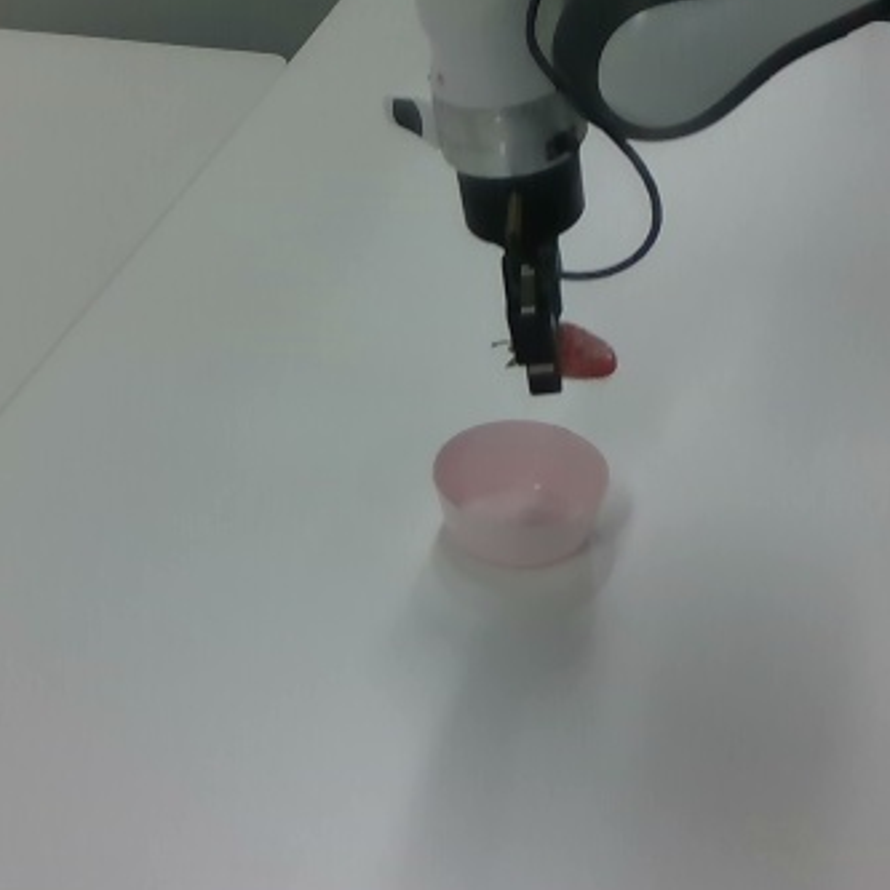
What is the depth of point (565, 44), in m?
0.82
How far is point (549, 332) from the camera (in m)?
0.99
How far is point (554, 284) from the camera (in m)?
1.02
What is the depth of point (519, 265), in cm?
99.3
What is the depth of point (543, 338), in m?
1.00
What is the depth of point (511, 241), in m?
0.98
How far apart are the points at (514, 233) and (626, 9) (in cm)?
21.0
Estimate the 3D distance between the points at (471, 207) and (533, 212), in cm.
3.9
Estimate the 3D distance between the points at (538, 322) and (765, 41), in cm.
24.2
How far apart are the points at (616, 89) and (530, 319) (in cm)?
20.5
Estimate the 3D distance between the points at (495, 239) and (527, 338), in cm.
6.4
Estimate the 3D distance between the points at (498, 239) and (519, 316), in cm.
4.9
